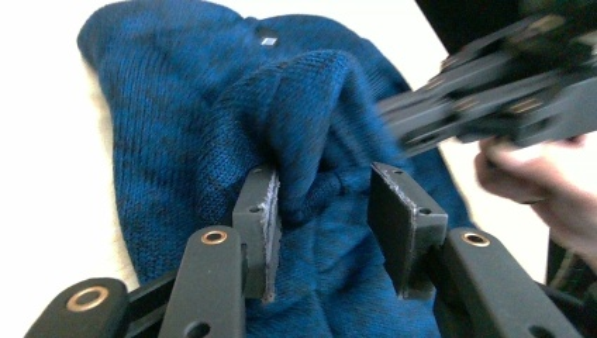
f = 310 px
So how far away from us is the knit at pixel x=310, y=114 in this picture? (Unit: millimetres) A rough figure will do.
90

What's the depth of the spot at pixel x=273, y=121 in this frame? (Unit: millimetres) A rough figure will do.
92

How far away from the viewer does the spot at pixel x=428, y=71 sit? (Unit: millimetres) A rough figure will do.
317

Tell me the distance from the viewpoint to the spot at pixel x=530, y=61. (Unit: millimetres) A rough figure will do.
151

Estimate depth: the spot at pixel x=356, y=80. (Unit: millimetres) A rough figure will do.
97

